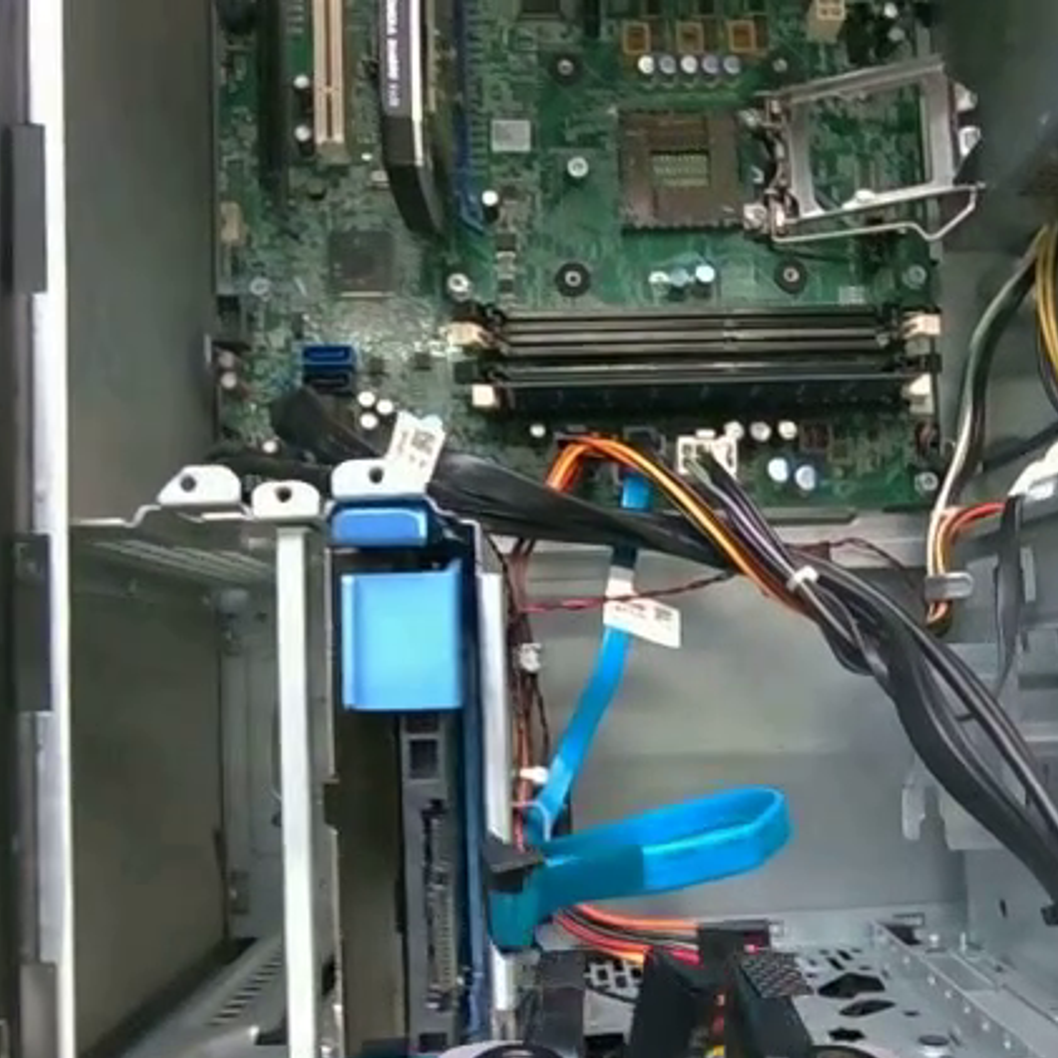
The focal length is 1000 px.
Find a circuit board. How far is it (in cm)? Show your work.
Position in the image: (599, 157)
Edge pixels: (219, 255), (926, 255)
Span in the image = 926 − 219 = 707 px
Actual span ≈ 24.0 cm
Depth = focal length × actual span ÷ span in the image = 1000 × 24.0 ÷ 707 = 33.9 cm
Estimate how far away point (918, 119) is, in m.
0.335
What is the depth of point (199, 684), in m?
0.318
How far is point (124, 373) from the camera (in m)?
0.243
